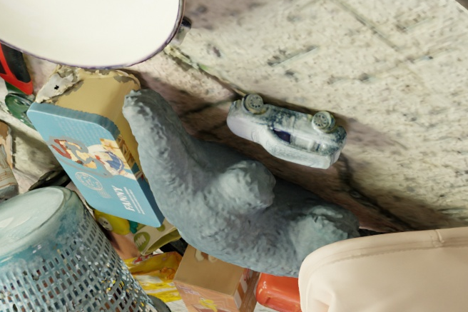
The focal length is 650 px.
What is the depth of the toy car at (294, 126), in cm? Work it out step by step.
Opposite edges: (226, 117), (344, 146)
Actual size ≈ 9.1 cm
Size in pixels = √((344 − 226)² + (146 − 117)²) = 122 px
Depth = focal length × actual size / size in pixels = 650 × 9.1 / 122 = 48.5 cm
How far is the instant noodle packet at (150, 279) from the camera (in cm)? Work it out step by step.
Opposite edges: (123, 261), (180, 261)
Actual size ≈ 7.5 cm
Size in pixels = 180 − 123 = 57 px
Depth = focal length × actual size / size in pixels = 650 × 7.5 / 57 = 85.5 cm
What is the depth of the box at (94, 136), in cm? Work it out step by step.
Opposite edges: (111, 70), (112, 215)
Actual size ≈ 13.2 cm
Size in pixels = √((112 − 111)² + (215 − 70)²) = 145 px
Depth = focal length × actual size / size in pixels = 650 × 13.2 / 145 = 59.2 cm
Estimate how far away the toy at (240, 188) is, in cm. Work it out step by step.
Opposite edges: (126, 95), (357, 237)
Actual size ≈ 23.8 cm
Size in pixels = √((357 − 126)² + (237 − 95)²) = 271 px
Depth = focal length × actual size / size in pixels = 650 × 23.8 / 271 = 57.1 cm
